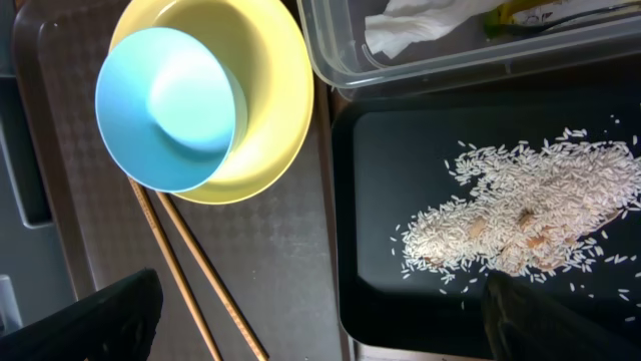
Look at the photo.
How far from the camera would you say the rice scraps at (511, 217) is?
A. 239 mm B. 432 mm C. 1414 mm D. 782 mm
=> A
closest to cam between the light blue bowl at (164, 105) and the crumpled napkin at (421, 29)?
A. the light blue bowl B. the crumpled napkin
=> B
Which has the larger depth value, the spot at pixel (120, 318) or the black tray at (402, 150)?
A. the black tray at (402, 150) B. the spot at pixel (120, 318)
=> A
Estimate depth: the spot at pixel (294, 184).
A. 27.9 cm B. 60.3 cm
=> A
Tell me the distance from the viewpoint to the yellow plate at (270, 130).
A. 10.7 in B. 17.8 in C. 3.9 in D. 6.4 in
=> A
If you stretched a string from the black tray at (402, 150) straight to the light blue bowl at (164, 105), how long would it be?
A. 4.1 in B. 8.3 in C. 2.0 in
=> B
